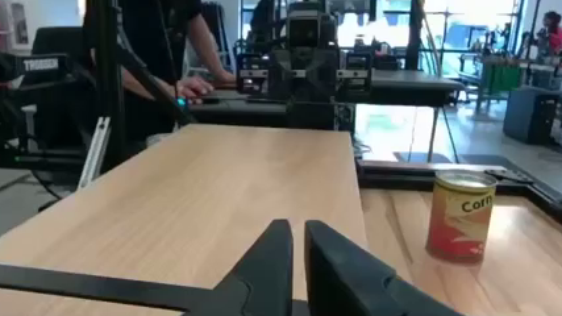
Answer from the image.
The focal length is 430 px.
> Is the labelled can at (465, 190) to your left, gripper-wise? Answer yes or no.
No.
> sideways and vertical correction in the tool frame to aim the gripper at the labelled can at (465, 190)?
Right: 8.5 inches and down: 5.6 inches.
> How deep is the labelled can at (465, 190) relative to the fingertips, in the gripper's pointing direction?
Approximately 13.4 inches.
